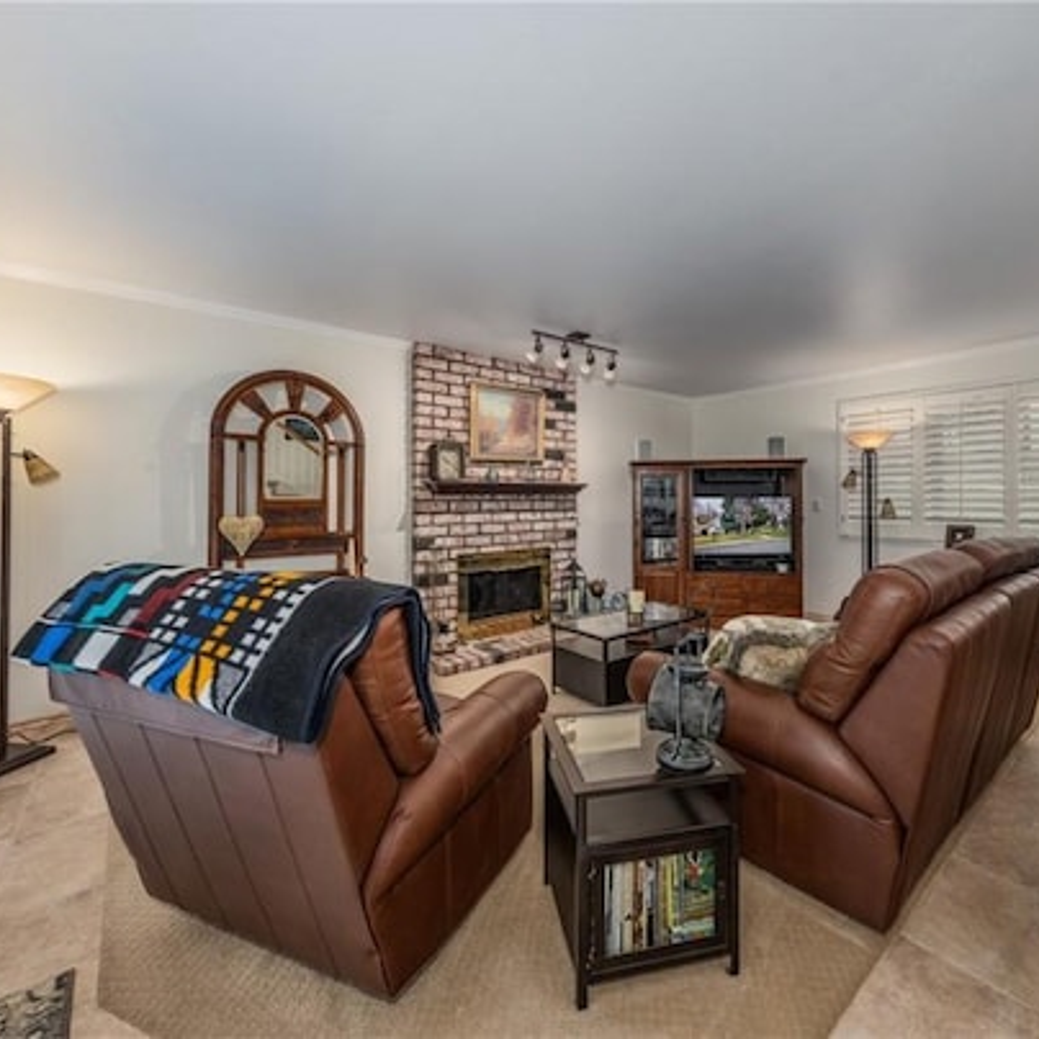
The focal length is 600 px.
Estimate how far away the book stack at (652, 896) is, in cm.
146.0
